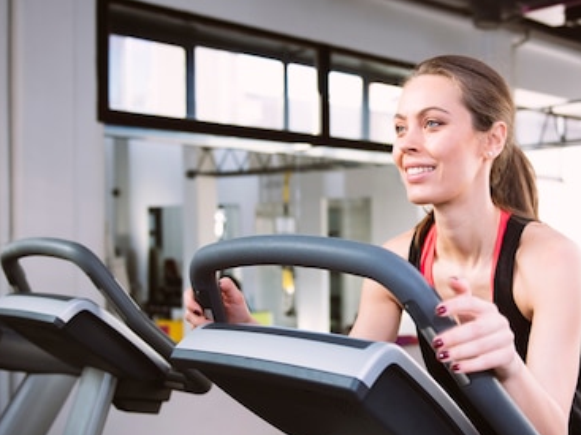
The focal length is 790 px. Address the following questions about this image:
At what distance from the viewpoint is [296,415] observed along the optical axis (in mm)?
1061

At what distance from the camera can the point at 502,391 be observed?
3.10 ft

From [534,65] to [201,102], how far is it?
3.83m

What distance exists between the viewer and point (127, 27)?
4.90m

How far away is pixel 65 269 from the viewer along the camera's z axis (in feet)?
14.7

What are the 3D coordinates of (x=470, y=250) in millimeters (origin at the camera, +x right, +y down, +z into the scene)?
(349, 64, 1501)

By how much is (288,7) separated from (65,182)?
6.76 ft

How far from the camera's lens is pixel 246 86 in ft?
18.0

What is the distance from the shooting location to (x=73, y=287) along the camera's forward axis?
4.48 metres

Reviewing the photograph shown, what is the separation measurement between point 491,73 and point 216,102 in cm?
419

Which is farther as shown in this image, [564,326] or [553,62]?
[553,62]

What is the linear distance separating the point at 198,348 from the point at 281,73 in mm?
4710

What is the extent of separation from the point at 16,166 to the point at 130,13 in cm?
119

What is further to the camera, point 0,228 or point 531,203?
point 0,228

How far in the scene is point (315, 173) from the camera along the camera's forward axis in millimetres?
10608

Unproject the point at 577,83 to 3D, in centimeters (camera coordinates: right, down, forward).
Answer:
(303, -143, 817)

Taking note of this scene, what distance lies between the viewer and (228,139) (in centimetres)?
542

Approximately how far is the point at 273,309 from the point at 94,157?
7198 mm

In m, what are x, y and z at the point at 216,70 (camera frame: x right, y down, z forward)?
(-0.50, -1.00, 5.49)

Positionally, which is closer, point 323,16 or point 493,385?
point 493,385

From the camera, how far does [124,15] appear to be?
4.86 metres

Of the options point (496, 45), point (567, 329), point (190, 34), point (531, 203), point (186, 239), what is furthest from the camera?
point (186, 239)

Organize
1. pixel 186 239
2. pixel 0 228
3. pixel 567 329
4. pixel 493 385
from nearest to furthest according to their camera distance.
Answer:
pixel 493 385 < pixel 567 329 < pixel 0 228 < pixel 186 239
